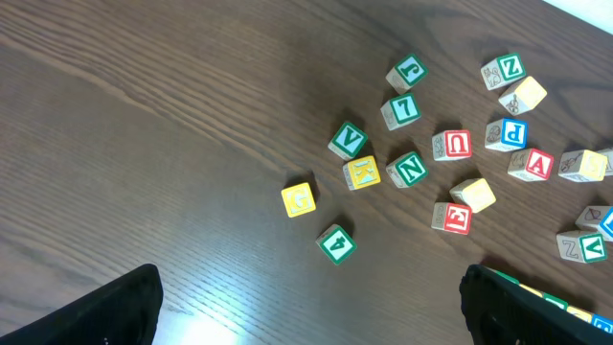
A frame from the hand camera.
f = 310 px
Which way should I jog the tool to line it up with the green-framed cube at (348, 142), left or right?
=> Right.
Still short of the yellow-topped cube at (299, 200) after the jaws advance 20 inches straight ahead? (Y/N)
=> N
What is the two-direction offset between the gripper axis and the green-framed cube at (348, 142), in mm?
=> To center the green-framed cube at (348, 142) on the tool axis, the gripper moves 43 millimeters right and 46 millimeters down.
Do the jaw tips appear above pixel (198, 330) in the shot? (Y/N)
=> Y.
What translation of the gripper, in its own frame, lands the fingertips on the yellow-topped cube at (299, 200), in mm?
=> You'd move 9 millimeters left, 97 millimeters down and 210 millimeters forward.
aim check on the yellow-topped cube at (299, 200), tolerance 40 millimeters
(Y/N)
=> N
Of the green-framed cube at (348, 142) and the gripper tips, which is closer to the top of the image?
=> The green-framed cube at (348, 142) is nearer the top of the image than the gripper tips.
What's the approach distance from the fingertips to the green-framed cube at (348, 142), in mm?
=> Still 245 millimeters.
